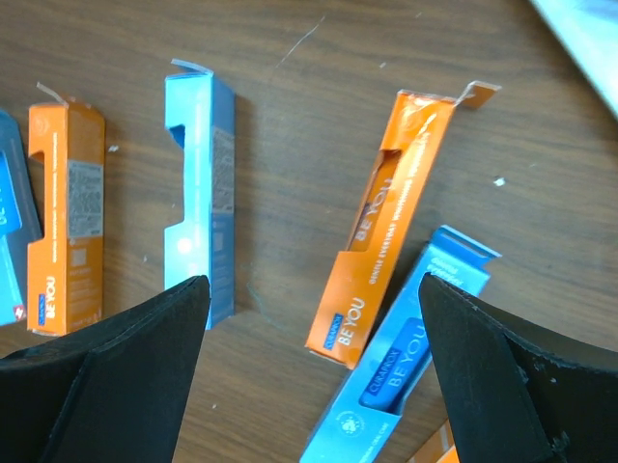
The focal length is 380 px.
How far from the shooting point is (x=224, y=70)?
0.876ft

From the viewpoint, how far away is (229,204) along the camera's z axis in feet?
0.850

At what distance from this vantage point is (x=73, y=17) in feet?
0.956

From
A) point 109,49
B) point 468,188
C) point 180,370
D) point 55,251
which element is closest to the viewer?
point 180,370

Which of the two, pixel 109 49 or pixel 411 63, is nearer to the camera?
pixel 411 63

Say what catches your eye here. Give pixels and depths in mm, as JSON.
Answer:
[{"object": "orange carton", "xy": [392, 218], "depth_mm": 209}]

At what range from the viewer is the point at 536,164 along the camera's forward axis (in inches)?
8.95

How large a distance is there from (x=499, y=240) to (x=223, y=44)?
0.228m

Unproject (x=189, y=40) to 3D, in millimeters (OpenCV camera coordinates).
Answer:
(-92, -143, 272)

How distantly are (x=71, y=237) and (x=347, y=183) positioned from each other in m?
0.194

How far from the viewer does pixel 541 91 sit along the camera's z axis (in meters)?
0.225

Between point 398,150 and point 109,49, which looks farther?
point 109,49

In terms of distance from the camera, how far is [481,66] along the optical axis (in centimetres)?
23.2

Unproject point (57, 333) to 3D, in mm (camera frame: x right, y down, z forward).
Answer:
(-181, 67, 262)

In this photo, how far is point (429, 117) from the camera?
203 mm

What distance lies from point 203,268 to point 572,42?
0.824ft

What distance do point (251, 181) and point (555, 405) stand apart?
0.230m

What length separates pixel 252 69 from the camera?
26.3cm
